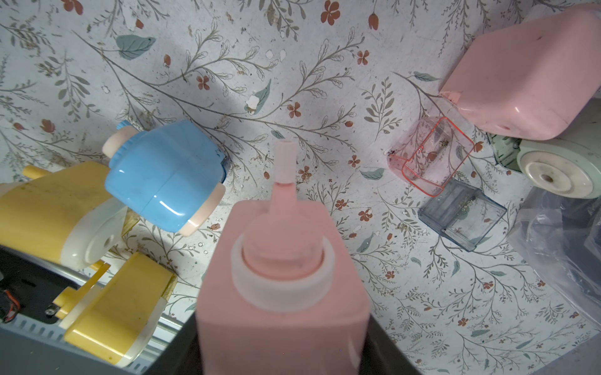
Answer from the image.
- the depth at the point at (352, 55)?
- About 192 mm.
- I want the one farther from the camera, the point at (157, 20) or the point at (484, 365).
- The point at (484, 365).
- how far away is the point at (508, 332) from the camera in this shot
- About 356 mm.
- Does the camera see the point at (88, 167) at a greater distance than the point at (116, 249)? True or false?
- False.
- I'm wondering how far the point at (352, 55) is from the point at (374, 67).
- About 24 mm.
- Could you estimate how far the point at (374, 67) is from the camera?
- About 197 mm.
